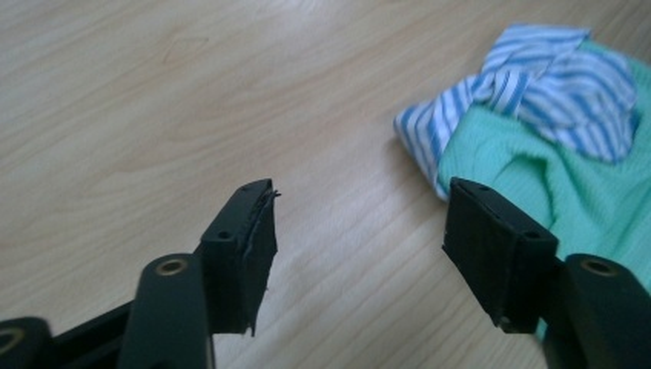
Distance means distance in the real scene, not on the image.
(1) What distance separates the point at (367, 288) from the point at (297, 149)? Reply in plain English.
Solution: 8.1 centimetres or so.
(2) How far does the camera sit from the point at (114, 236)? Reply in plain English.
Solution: 16.4 centimetres.
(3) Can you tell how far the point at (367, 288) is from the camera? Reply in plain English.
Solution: 15.6 centimetres from the camera.
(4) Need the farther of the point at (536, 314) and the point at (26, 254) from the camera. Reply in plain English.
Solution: The more distant is the point at (26, 254).
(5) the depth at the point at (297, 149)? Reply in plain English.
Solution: The camera is 18.3 centimetres from the point at (297, 149).
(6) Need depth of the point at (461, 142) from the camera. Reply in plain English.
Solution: 16.5 centimetres, roughly.
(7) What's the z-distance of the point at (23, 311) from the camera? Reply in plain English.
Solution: Around 15.1 centimetres.
